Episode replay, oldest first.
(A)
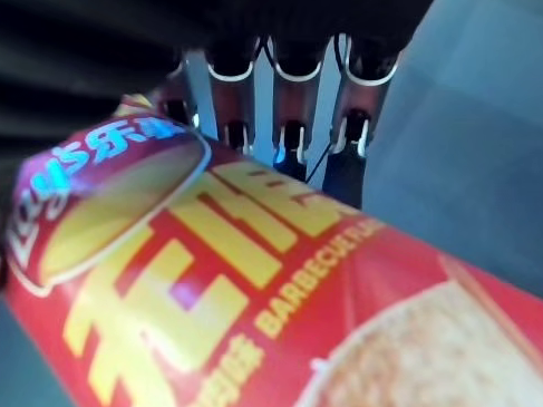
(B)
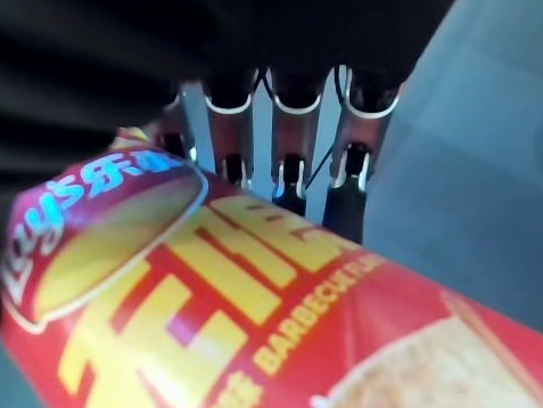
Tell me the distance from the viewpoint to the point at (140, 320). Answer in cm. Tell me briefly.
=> 6.5 cm from the camera.
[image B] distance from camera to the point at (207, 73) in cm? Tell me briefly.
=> Around 6.5 cm.
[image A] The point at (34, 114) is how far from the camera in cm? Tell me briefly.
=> Close to 5.4 cm.
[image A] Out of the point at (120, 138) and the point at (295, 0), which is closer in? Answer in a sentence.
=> The point at (295, 0) sits closer.
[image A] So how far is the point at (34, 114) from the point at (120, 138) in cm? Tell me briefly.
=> 3.9 cm
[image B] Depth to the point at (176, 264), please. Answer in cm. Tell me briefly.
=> Close to 7.1 cm.
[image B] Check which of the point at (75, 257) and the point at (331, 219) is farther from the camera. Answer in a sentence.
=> The point at (331, 219) lies farther out.
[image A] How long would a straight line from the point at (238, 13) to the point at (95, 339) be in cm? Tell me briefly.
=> Somewhere around 6.7 cm.
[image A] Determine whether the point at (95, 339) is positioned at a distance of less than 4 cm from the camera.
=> No.
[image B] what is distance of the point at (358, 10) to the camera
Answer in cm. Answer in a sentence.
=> It's 6.7 cm away.
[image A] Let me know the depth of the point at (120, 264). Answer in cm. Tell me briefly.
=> Maybe 7.1 cm.
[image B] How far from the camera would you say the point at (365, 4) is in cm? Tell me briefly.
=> Looks like 6.6 cm.
